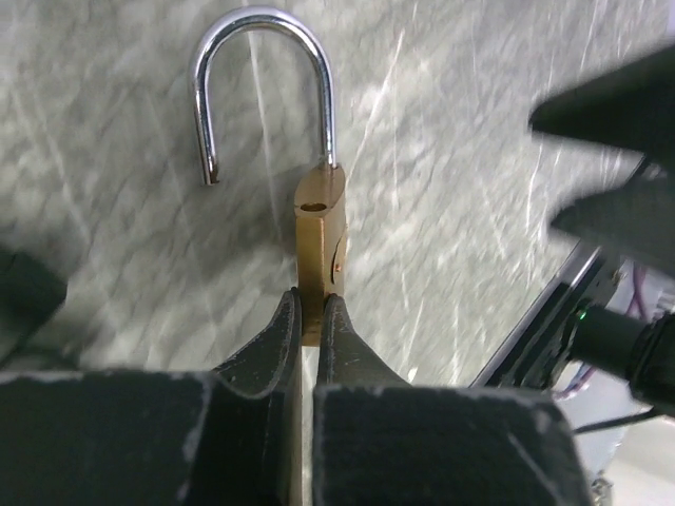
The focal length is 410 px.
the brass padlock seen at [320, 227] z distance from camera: 12.9 centimetres.
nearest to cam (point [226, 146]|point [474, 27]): Point [226, 146].
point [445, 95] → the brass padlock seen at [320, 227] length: 14.7 centimetres.
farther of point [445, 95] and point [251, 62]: Point [445, 95].
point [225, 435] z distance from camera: 4.2 centimetres.
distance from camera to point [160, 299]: 16.3 centimetres.
